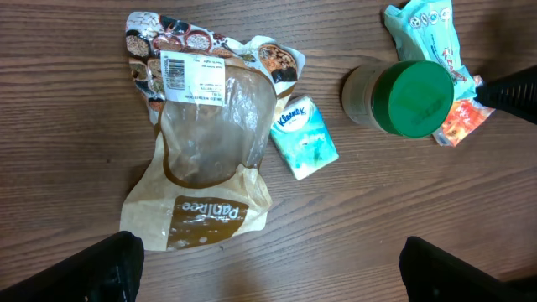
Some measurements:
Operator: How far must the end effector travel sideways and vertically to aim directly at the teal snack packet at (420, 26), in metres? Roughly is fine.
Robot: Right: 0.15 metres, up: 0.07 metres
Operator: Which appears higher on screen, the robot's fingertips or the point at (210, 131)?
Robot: The point at (210, 131)
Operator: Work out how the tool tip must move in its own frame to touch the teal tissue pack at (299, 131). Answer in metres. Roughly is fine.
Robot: Right: 0.03 metres, down: 0.03 metres, forward: 0.18 metres
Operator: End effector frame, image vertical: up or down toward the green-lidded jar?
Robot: Up
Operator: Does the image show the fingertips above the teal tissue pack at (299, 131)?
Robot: No
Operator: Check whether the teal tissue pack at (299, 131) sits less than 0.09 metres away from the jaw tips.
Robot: No
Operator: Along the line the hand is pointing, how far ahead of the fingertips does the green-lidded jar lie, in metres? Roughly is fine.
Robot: 0.15 metres
